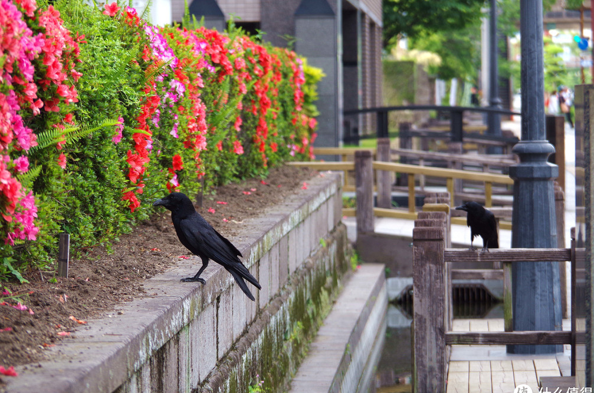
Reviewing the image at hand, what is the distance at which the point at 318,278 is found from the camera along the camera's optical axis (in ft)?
50.6

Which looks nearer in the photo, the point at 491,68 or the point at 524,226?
the point at 524,226

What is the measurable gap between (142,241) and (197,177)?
8.51 feet

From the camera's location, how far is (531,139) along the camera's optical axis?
12073 mm

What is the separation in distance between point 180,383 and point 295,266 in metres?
6.41

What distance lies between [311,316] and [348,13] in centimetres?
2313

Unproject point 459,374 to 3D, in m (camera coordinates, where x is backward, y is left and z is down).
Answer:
(-11.27, -1.25, 1.37)

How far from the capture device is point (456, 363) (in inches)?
466

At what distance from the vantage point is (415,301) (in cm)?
981

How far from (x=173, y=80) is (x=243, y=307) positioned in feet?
5.80

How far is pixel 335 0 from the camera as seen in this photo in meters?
28.7

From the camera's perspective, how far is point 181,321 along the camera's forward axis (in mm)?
6952

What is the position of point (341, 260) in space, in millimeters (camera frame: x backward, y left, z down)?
(-18859, -571, 830)

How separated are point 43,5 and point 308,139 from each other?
1506 cm

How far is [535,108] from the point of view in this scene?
12.0 m

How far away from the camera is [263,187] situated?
616 inches

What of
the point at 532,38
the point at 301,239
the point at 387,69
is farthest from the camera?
the point at 387,69

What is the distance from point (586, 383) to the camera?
280 inches

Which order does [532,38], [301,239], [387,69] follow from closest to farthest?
[532,38], [301,239], [387,69]

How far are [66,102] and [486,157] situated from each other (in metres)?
20.5

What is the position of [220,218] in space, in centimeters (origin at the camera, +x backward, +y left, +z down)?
(-1176, 62, 18)

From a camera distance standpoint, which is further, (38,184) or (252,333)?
(252,333)
